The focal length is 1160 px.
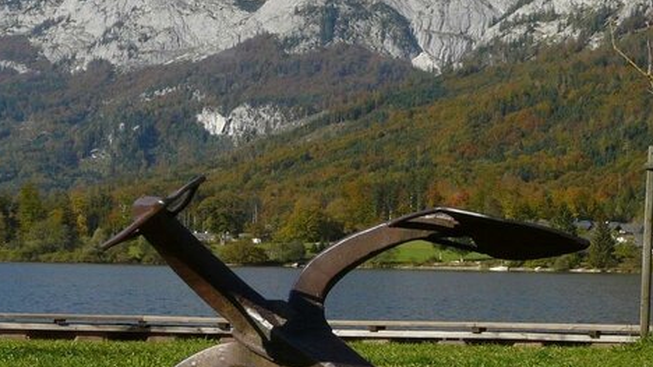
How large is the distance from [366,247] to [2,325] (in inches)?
704

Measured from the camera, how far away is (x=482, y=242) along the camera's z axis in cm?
552

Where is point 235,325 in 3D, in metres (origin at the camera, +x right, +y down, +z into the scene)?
(-0.46, 0.72, 5.91)

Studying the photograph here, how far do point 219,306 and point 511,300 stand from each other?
5569cm

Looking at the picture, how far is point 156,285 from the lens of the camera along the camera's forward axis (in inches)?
3138

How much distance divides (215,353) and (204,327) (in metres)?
16.7

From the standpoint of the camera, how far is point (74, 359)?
626 inches

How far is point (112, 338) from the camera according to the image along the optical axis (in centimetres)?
2180

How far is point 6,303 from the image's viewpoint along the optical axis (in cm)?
5564

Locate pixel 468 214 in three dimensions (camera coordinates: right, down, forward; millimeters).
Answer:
(654, 142, 5335)

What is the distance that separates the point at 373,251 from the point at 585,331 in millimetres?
16198

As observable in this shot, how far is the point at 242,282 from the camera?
5.82m

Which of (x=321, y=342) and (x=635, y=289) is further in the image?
(x=635, y=289)

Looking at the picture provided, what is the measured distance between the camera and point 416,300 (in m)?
60.8

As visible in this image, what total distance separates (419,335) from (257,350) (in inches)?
608

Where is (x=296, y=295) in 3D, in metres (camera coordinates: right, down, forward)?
(-0.15, 0.58, 6.04)

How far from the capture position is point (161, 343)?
19.6m

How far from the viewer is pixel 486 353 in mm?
17176

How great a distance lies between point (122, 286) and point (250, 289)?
233 ft
